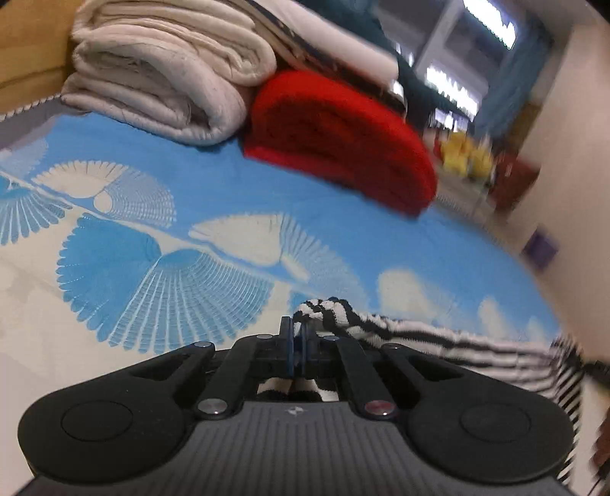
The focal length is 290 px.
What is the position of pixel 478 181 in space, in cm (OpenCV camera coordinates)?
(103.3, -42.0, 134.3)

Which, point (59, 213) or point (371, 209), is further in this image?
point (371, 209)

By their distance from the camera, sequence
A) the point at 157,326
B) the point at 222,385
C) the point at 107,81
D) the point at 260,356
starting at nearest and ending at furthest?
the point at 222,385
the point at 260,356
the point at 157,326
the point at 107,81

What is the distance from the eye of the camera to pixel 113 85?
49.8cm

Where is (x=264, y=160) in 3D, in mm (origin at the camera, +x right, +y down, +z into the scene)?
(-83, -233, 666)

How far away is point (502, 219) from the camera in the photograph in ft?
4.497

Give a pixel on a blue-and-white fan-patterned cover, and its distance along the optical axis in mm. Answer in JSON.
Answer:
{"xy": [236, 183], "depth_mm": 522}

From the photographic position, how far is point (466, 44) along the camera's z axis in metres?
1.403

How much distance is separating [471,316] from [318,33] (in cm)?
77.6

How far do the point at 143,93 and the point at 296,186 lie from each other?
44.5 cm

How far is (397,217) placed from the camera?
0.770 m

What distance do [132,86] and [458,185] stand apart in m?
1.454

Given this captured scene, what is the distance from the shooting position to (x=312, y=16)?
561 millimetres

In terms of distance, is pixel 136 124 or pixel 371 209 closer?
pixel 136 124

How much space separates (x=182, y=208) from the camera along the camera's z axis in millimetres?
386

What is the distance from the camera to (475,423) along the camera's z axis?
4.6 cm

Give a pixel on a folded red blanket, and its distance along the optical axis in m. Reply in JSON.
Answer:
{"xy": [343, 141], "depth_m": 0.643}

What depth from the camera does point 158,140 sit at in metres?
0.539

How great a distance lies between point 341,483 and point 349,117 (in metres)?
0.674
